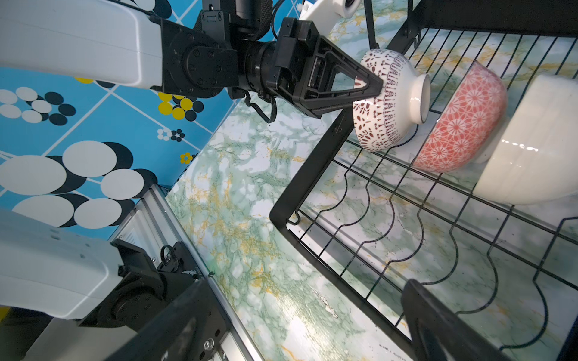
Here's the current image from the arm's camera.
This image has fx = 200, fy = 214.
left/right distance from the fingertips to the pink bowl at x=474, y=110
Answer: Estimate: 15.4 centimetres right.
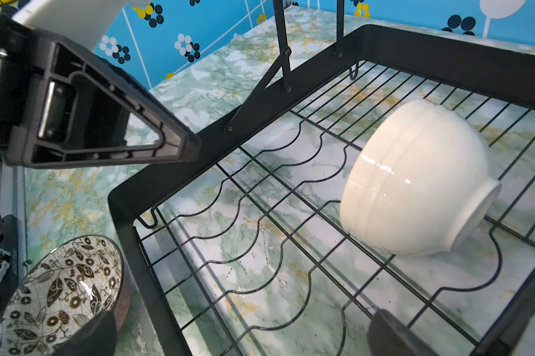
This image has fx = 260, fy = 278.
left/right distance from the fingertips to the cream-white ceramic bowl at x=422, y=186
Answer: Estimate: 11.4 centimetres right.
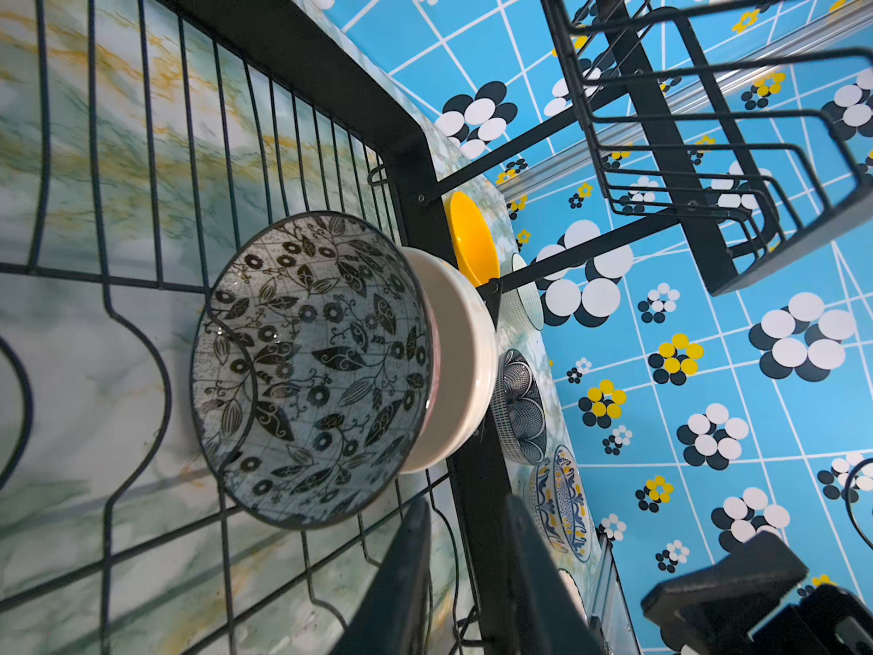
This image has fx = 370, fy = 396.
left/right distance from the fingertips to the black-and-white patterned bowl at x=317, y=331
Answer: Estimate: 7.6 centimetres left.
